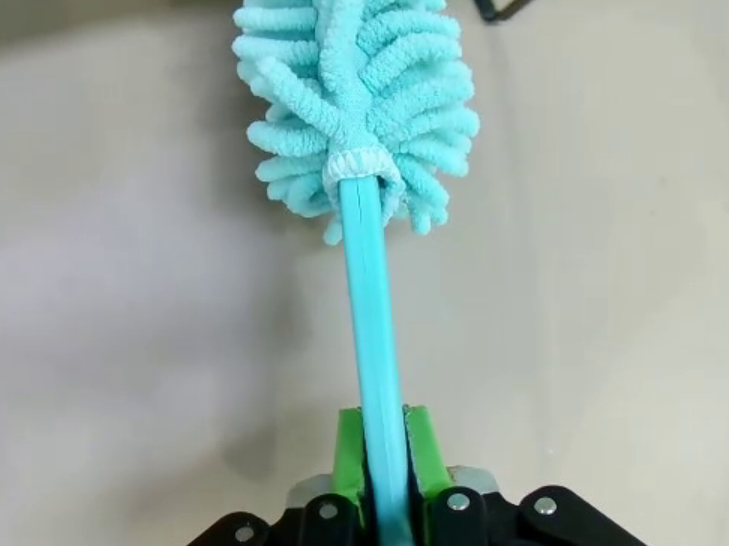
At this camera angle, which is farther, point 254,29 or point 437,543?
point 254,29

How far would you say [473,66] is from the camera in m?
0.253

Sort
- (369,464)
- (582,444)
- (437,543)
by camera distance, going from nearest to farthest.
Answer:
1. (437,543)
2. (369,464)
3. (582,444)

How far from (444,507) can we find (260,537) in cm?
3.6

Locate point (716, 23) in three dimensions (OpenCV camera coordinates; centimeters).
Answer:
(31.0, -22.0, 37.2)

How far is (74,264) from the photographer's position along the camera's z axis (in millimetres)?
176

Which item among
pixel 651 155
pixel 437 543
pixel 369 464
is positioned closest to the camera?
pixel 437 543

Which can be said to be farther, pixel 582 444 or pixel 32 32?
pixel 582 444

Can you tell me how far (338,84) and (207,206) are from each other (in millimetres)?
91

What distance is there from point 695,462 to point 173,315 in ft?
1.035

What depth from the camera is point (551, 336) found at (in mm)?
250

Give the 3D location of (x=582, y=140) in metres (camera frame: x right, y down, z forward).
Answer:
(0.119, -0.072, 0.275)

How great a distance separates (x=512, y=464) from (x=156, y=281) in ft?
0.567

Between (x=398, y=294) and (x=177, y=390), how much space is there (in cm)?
9.5

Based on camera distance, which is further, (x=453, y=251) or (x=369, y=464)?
(x=453, y=251)

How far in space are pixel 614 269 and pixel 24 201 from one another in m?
0.278

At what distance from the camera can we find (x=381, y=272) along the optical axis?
128 mm

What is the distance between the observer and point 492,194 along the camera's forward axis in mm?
247

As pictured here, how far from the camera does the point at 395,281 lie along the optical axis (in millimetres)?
222

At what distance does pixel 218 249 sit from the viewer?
0.197 meters

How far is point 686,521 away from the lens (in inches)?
11.07

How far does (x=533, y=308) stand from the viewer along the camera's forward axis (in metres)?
0.248

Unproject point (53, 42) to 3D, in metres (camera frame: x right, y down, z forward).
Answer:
(-0.123, -0.093, 0.179)
